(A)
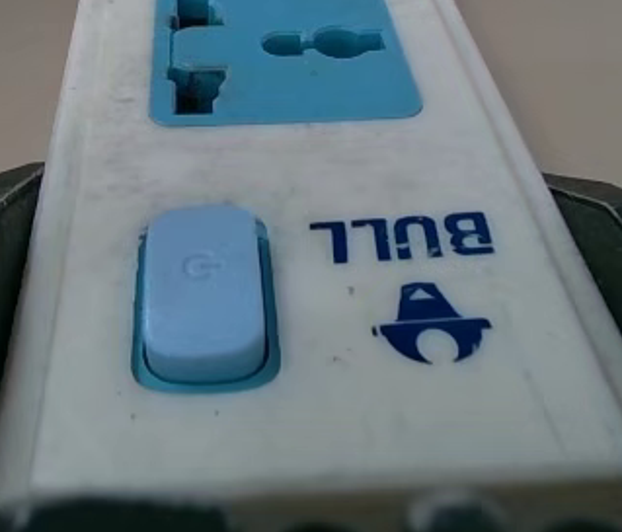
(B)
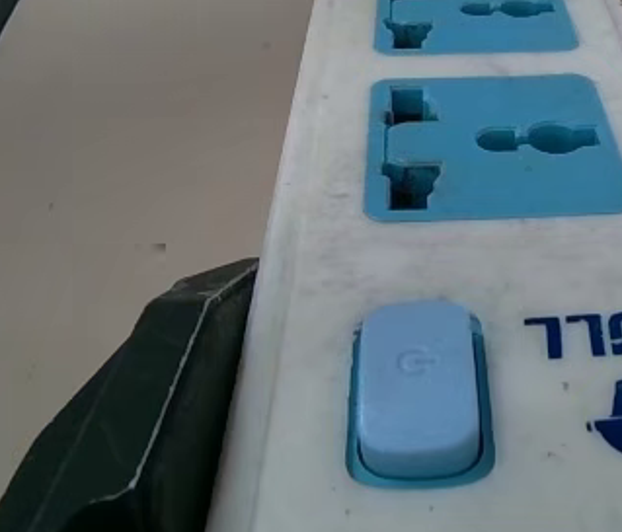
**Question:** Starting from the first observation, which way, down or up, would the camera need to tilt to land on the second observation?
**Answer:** Up

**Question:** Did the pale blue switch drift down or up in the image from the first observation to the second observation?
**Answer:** Down

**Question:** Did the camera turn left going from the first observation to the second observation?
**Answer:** Yes

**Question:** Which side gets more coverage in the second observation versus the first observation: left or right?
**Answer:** Left

